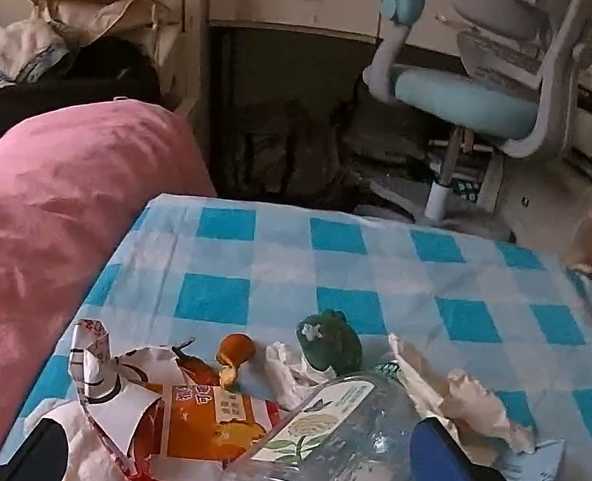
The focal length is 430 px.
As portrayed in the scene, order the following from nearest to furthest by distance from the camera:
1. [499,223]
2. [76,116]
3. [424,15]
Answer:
[76,116] < [424,15] < [499,223]

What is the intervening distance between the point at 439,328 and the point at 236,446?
0.692 feet

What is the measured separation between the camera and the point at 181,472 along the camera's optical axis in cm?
18.6

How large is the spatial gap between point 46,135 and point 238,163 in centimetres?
86.1

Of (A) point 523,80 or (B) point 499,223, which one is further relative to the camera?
(B) point 499,223

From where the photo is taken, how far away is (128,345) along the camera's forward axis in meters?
0.28

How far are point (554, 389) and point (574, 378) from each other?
0.112ft

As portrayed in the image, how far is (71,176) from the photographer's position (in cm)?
40.7

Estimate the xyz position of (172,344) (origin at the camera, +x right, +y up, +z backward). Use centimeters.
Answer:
(-8.7, -7.3, -28.6)

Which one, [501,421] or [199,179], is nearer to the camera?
[501,421]

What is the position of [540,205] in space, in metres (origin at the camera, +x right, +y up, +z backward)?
(0.635, 0.111, -0.979)

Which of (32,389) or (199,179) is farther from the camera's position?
(199,179)

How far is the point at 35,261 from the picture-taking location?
304 mm

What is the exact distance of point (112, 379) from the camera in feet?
0.65

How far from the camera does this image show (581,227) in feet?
2.60

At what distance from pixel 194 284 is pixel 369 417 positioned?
0.667 ft

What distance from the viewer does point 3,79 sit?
1.949ft

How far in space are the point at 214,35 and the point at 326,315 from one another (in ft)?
3.27

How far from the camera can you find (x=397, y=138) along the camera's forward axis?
1438mm

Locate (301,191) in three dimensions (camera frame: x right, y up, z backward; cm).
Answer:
(2.1, 16.1, -140.5)

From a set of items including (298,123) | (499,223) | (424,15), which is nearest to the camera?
(424,15)

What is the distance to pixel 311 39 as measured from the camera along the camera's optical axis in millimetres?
1405

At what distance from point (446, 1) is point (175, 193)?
2.832 feet
